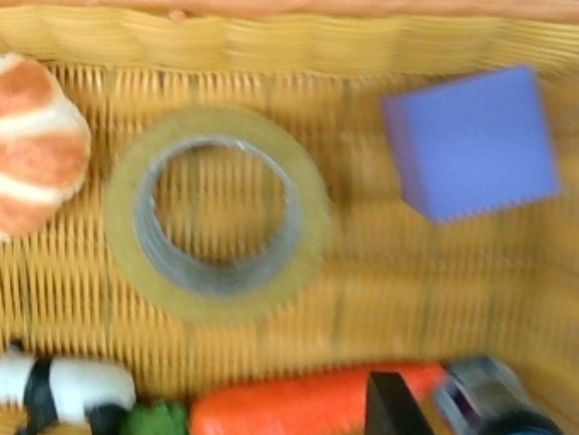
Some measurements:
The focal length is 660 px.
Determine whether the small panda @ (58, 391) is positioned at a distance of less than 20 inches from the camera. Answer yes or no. yes
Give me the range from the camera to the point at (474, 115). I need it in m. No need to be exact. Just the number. 0.31
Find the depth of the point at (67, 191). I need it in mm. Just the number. 334
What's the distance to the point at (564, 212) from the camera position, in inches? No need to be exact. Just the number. 15
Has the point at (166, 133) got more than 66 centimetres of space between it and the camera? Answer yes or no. no
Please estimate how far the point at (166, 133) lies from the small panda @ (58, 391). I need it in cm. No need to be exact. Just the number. 16
